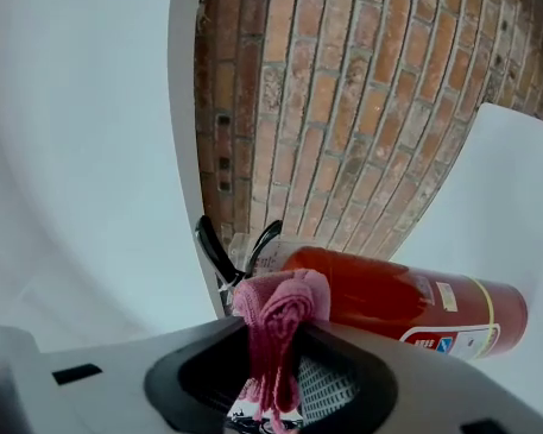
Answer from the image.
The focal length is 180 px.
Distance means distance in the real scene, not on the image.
Q: Between the point at (x=401, y=228) and the point at (x=266, y=293), what's the distance?
A: 60.2 cm
Q: Between the point at (x=376, y=221) and the point at (x=149, y=144), what's the distance?
A: 65.2 cm
Q: Between the point at (x=144, y=201) and the point at (x=309, y=182), what's the distance?
A: 46.9 cm
